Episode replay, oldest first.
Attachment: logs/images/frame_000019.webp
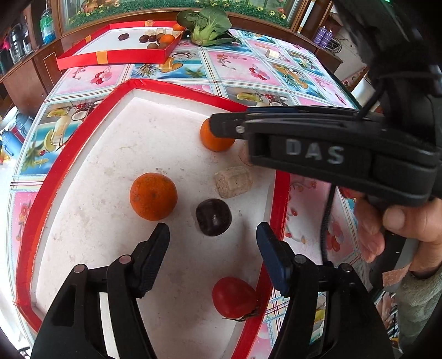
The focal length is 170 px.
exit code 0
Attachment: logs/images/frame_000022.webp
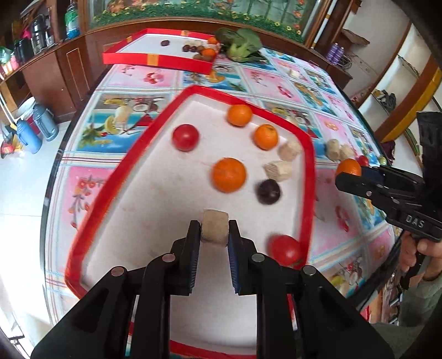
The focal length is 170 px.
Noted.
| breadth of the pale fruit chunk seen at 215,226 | 1.8 centimeters |
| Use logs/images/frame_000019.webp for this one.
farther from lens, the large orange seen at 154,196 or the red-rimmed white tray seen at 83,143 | The red-rimmed white tray |
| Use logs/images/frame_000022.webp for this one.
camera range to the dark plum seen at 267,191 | 17.2 centimeters |
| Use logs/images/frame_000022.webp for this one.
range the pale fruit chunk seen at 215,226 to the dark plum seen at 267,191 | 8.6 centimeters |
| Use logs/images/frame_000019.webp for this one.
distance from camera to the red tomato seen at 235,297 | 9.5 centimeters |
